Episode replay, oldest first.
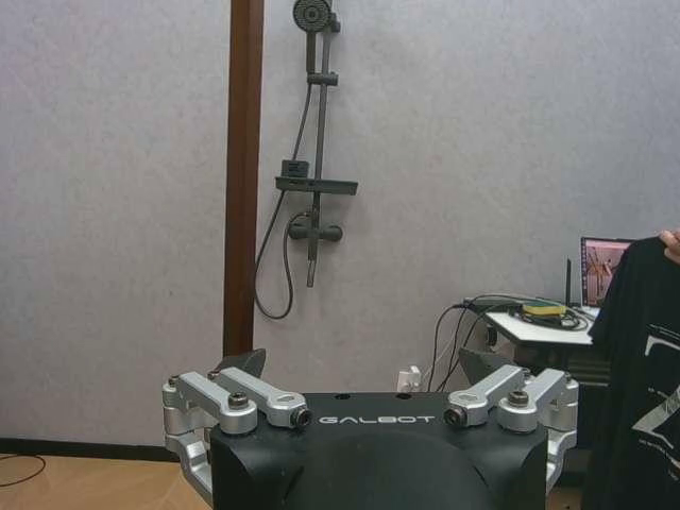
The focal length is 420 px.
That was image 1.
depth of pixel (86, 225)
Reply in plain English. I'd estimate 1.54 m.
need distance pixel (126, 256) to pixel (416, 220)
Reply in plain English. I'd say 1.07 m.
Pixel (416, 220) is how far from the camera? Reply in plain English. Its depth is about 1.53 m.
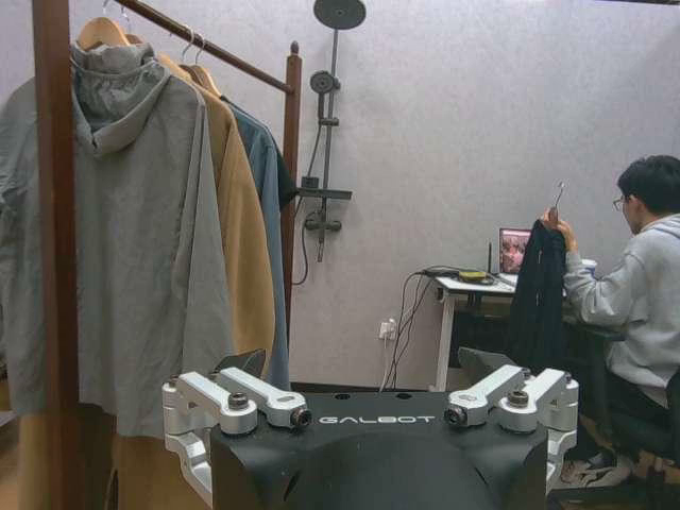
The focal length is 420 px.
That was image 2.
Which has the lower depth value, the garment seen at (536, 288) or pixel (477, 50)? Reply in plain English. That's the garment seen at (536, 288).
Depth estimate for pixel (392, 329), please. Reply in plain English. Looks like 2.29 m.
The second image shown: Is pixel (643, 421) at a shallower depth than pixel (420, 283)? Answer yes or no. Yes.
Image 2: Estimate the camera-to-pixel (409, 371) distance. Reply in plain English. Close to 2.31 m.
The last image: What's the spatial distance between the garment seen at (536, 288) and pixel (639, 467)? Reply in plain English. Around 0.76 m.
